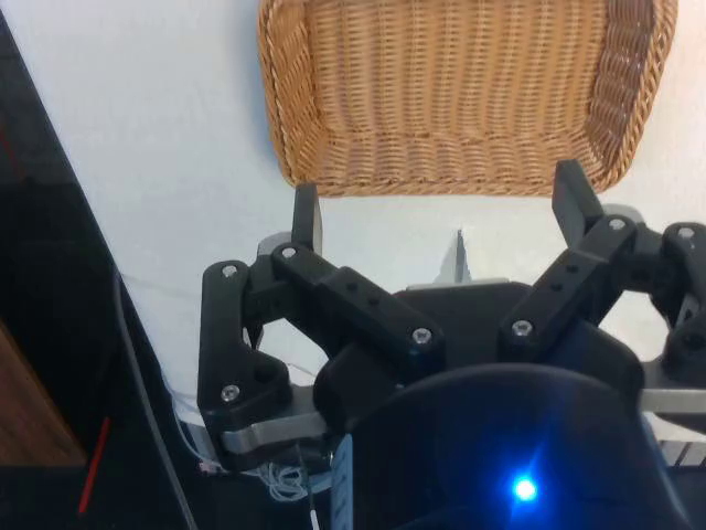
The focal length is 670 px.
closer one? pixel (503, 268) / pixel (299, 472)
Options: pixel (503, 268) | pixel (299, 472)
pixel (503, 268)
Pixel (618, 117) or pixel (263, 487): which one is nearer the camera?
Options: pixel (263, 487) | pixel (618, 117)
pixel (618, 117)
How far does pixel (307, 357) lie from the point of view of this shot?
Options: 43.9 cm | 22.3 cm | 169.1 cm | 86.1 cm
86.1 cm
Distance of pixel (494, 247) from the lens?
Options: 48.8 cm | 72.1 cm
72.1 cm
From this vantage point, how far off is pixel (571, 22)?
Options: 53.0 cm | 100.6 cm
53.0 cm
